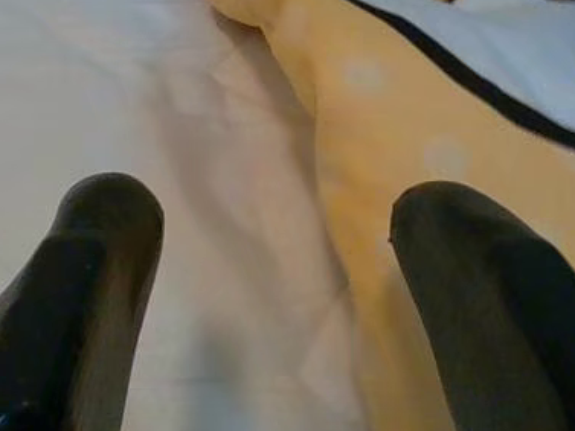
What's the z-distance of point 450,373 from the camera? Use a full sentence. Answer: By my estimate, point 450,373 is 3.6 in from the camera.
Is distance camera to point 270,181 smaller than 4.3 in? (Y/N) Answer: N
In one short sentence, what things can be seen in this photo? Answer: Two dark gripper fingers are seen over a whitish sheet and a yellow-orange cloth, with a black strip and a pale bluish area at the upper right.
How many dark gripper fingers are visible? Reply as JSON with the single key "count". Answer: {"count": 2}
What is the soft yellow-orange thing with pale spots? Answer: A piece of fabric
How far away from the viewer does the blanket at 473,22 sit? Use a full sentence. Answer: In camera coordinates, the blanket at 473,22 has a depth of 6.7 in.
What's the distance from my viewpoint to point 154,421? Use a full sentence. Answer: The camera sees point 154,421 at a depth of 6.7 in.
